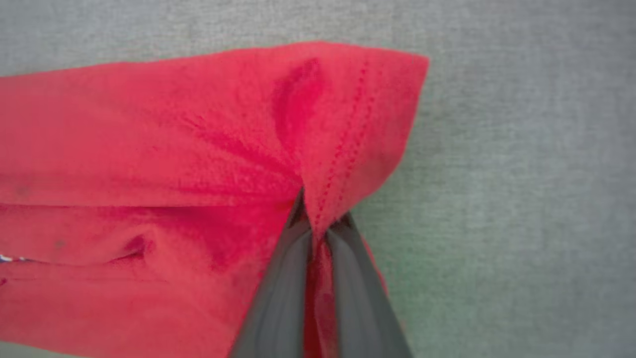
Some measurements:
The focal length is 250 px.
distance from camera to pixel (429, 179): 4 in
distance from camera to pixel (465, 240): 4 in
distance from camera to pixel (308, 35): 4 in
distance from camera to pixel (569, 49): 3 in
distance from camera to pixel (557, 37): 3 in
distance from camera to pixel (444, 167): 4 in
